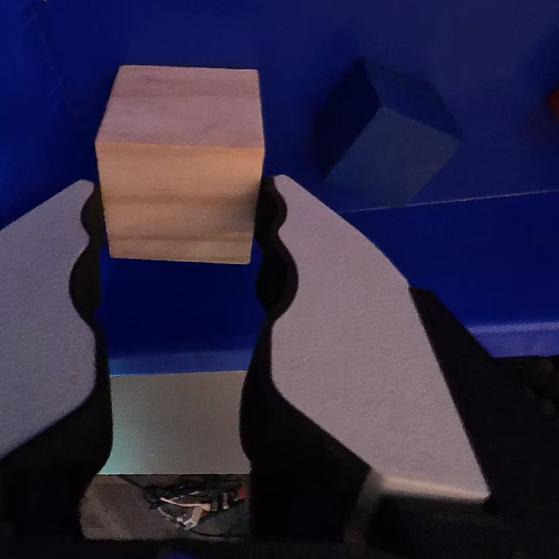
**quick check: the plain wooden cube at [179, 163] or the point at [534, 112] closer to cam? Tell me briefly.**
That would be the plain wooden cube at [179, 163].

**Work out how far the blue cube at [388, 132] is from the camera's viewpoint. Give it in mm. Tell me briefly.**
Looks like 131 millimeters.

**The blue cube at [388, 132] is how far from the point at [359, 51]? Give it in mm. Tell me briefly.**
About 28 millimeters apart.

**What's the distance to the point at [367, 511] from the camera position? Give it in mm. Tell me briefly.**
Its depth is about 70 millimeters.

